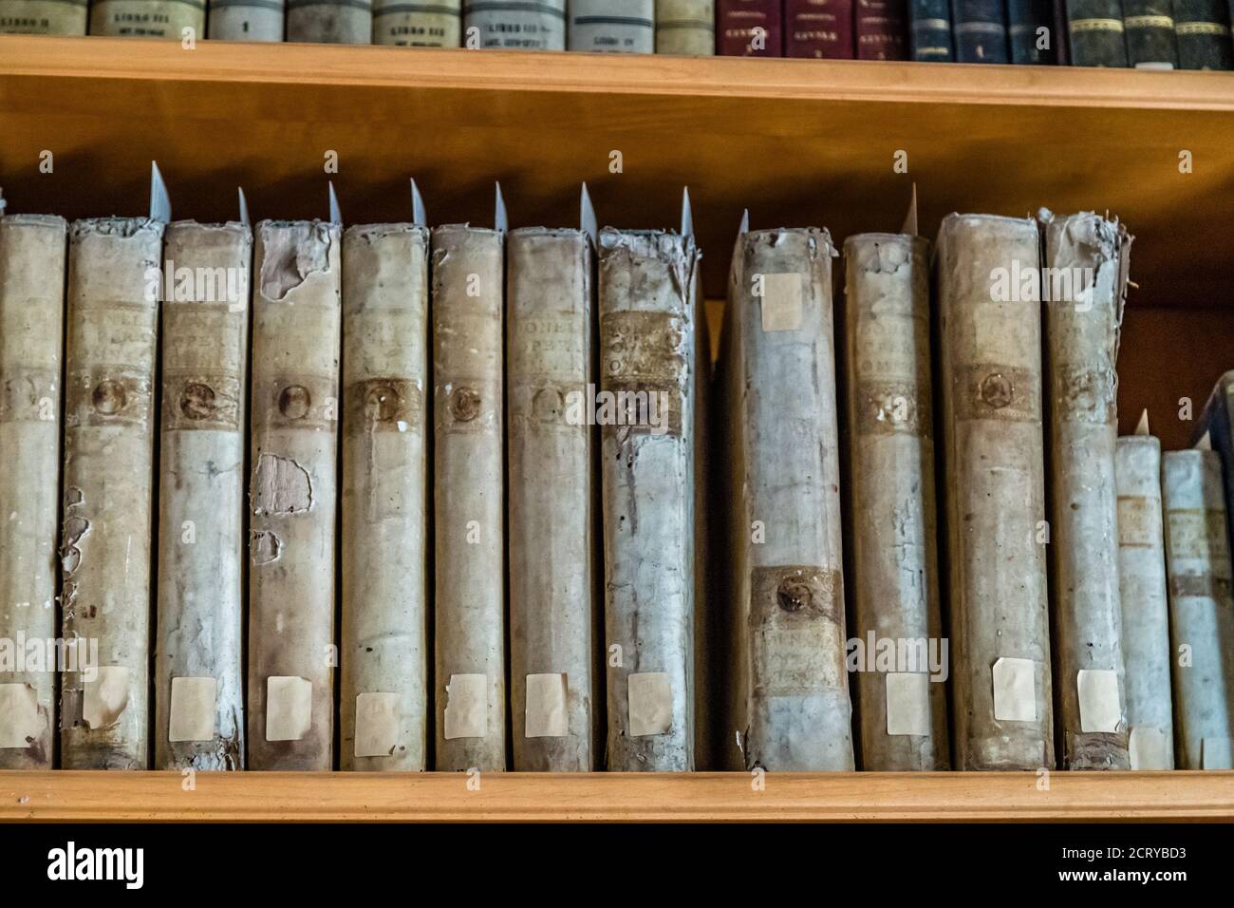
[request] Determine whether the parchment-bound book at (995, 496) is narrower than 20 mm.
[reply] no
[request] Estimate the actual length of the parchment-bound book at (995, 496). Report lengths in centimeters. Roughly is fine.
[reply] about 32 cm
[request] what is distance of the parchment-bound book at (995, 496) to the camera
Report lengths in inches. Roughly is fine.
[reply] about 52 in
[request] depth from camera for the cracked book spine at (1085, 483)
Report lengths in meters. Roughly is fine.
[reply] about 1.34 m
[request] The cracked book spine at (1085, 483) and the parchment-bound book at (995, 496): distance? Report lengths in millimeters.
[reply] about 55 mm
